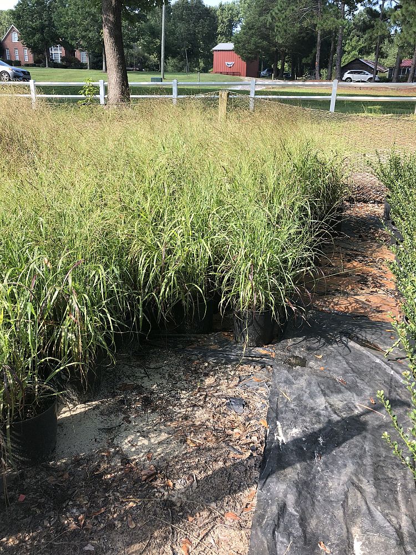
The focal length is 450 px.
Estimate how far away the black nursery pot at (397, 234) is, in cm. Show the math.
Edges: (392, 221), (392, 244)
Physical size: about 24.4 cm
Size in pixels = 244 - 221 = 23 px
Depth = focal length * physical size / size in pixels = 450 * 24.4 / 23 = 477.4 cm
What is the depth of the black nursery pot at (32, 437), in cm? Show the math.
Edges: (0, 456), (56, 402)
Physical size: about 34.0 cm
Size in pixels = sqrt((56 - 0)^2 + (456 - 402)^2) = 78 px
Depth = focal length * physical size / size in pixels = 450 * 34.0 / 78 = 196.2 cm
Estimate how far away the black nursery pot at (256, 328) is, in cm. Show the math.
Edges: (233, 327), (284, 327)
Physical size: about 32.9 cm
Size in pixels = 284 - 233 = 51 px
Depth = focal length * physical size / size in pixels = 450 * 32.9 / 51 = 290.3 cm
